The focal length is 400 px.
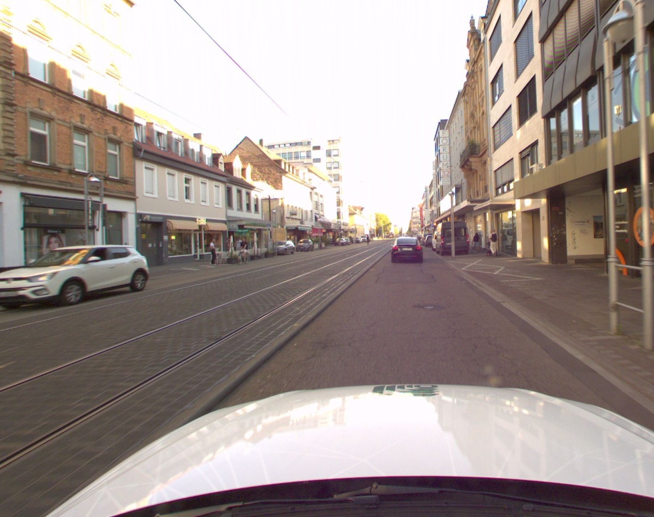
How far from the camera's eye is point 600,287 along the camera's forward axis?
29.3 feet

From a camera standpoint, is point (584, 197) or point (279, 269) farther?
point (279, 269)

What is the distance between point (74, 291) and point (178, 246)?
23.5 meters

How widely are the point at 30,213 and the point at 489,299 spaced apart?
2216 centimetres

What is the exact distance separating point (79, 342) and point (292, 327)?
3011mm

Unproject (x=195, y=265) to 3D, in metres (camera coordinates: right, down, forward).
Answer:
(-8.38, 0.41, 28.63)

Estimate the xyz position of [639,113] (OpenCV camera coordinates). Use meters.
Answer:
(3.88, -1.76, 4.25)

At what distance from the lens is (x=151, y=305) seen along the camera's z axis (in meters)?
10.3

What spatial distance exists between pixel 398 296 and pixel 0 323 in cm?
799

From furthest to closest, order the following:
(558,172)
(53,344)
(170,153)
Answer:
(170,153), (558,172), (53,344)

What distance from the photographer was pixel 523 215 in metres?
20.8

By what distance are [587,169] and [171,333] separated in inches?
405

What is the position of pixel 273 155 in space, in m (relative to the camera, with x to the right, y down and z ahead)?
(-7.69, -15.77, 63.34)

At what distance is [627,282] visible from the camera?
9.38 metres

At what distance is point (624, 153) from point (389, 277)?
8.31 m

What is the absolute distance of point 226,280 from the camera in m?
15.5

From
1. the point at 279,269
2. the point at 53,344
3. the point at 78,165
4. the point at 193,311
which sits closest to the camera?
the point at 53,344

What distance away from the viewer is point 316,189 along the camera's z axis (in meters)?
77.8

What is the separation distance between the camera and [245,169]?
46.0 metres

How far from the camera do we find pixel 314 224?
72591 mm

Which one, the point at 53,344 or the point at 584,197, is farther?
the point at 584,197

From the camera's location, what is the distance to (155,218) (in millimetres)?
28777

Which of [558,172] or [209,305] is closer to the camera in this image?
[209,305]
